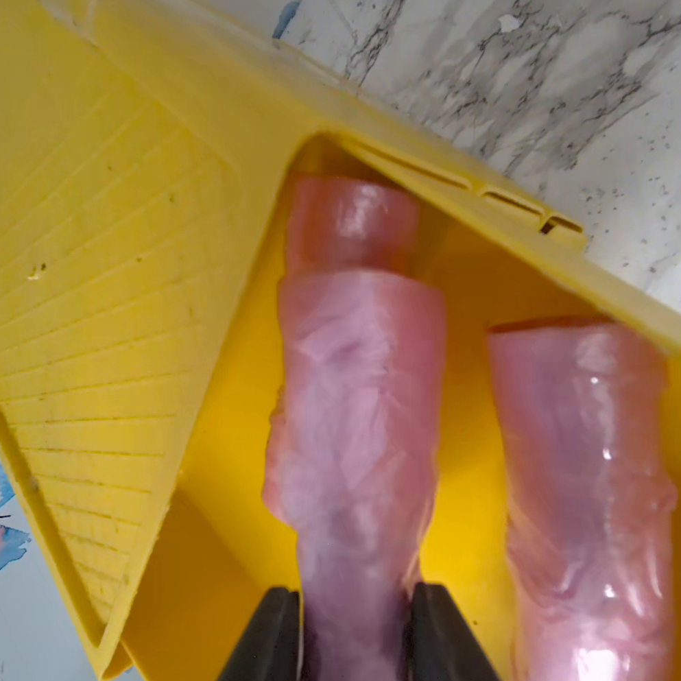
Along the tool axis, the pale pink plastic roll located at <579, 378> sits beyond the tool tip by 0.8 inches.
From the hand's current position, the pale pink plastic roll located at <579, 378> is to the right.
